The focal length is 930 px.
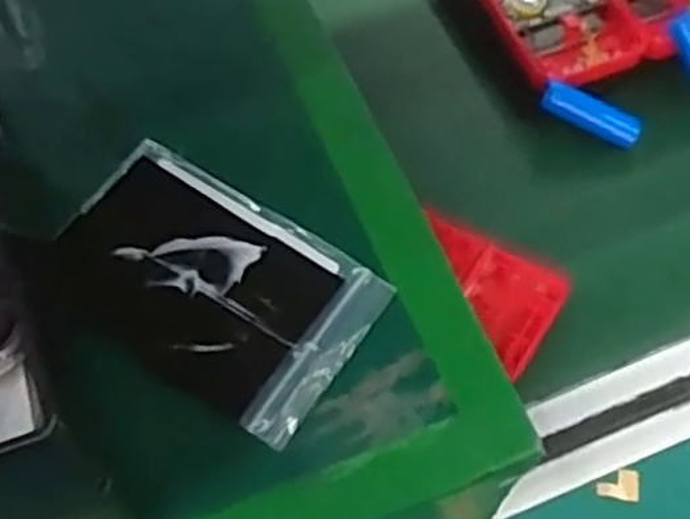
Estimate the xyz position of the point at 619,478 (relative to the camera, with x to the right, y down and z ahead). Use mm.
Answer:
(118, 95, 401)

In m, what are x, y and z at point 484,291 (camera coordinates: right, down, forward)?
(0.064, 0.015, 0.430)

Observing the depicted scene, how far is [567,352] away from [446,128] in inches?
5.12

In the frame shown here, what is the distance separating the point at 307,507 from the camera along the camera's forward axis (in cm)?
28.7

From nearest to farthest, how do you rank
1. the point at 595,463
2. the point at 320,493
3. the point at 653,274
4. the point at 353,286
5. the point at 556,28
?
the point at 320,493, the point at 353,286, the point at 595,463, the point at 653,274, the point at 556,28

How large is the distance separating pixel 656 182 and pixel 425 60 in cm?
13.4

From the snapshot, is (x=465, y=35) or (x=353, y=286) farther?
(x=465, y=35)

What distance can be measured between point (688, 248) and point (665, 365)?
0.218 ft

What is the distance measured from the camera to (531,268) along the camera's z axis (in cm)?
44.1

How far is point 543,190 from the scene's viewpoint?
467 mm

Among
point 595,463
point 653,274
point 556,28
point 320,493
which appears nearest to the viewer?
point 320,493

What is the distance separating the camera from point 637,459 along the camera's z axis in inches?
15.99

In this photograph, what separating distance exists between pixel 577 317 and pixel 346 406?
166 millimetres

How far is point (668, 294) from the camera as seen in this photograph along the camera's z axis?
0.445m

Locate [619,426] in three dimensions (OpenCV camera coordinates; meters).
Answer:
(0.121, 0.074, 0.412)

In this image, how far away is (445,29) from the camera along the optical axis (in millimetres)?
520

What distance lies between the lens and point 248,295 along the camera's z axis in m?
0.318

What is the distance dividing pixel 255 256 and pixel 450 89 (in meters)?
0.208

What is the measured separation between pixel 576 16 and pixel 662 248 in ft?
0.438

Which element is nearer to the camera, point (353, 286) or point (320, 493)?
point (320, 493)

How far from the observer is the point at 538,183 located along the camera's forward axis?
18.45 inches

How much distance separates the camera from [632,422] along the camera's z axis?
1.358 ft

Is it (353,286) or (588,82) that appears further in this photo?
(588,82)
